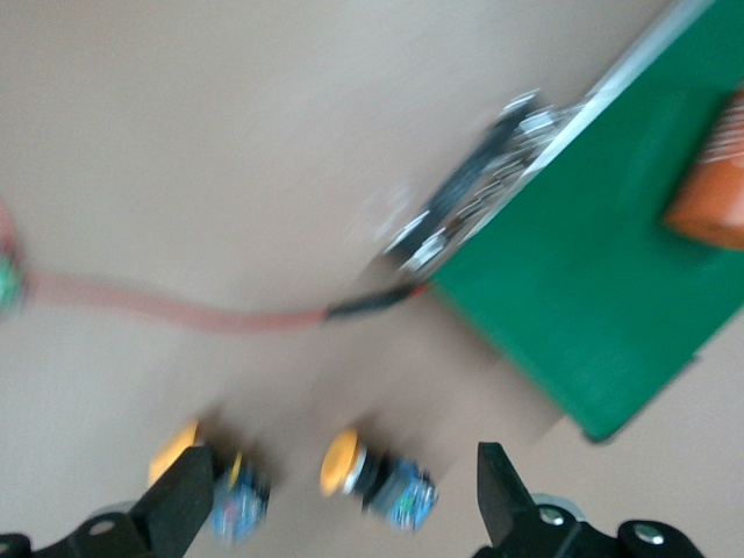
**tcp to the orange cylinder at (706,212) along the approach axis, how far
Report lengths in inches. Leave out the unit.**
3.0

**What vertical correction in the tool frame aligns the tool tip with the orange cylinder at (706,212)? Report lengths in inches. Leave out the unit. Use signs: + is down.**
-3.7

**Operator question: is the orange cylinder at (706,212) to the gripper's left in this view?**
No.

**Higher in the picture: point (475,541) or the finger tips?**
The finger tips.

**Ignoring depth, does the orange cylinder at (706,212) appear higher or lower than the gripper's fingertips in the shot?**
Higher.

